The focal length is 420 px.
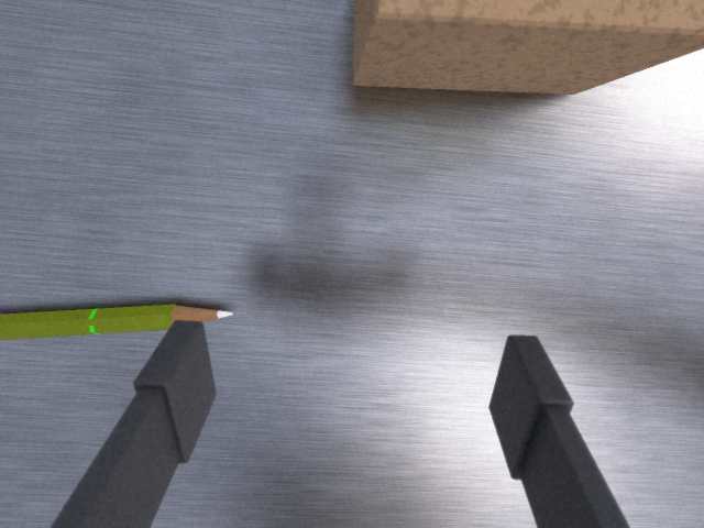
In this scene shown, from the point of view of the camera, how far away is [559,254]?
0.503ft

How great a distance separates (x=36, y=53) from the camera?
0.129m

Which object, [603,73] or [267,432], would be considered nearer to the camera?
[603,73]

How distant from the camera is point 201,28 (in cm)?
13.1

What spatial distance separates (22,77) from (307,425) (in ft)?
0.493

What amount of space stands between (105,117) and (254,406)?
11.2 centimetres

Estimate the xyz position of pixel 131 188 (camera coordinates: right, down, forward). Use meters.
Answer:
(-0.073, -0.025, 0.138)

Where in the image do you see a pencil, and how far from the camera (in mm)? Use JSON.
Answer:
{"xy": [100, 321], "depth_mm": 137}

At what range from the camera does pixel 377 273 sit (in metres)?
0.150

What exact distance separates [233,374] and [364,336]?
1.98 inches

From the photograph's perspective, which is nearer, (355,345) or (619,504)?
(355,345)

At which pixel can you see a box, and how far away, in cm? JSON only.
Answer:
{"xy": [518, 42], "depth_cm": 9.2}

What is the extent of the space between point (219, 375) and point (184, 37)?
0.114 metres

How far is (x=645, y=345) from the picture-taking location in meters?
0.163

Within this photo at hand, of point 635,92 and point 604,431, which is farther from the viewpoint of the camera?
point 604,431

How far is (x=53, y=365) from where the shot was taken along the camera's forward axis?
14.8 centimetres

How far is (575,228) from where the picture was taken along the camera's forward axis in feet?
0.498

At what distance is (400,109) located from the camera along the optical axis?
13.9cm

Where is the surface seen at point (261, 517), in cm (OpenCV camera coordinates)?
(-3.6, 10.1, 16.5)
